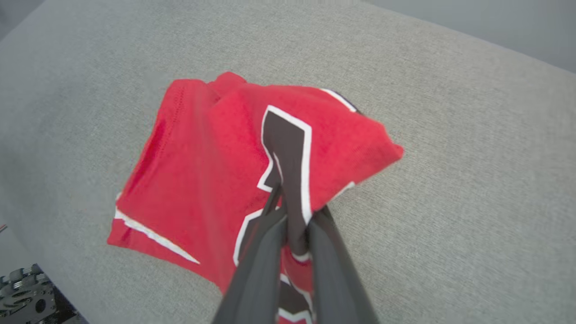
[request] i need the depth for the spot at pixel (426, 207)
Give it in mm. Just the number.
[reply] 186
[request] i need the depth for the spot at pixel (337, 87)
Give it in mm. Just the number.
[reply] 236
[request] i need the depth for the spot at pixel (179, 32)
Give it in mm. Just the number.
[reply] 291
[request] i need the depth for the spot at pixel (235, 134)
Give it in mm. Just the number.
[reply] 122
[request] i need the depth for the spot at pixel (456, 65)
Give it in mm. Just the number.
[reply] 242
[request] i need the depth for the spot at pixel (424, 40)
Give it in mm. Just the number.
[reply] 262
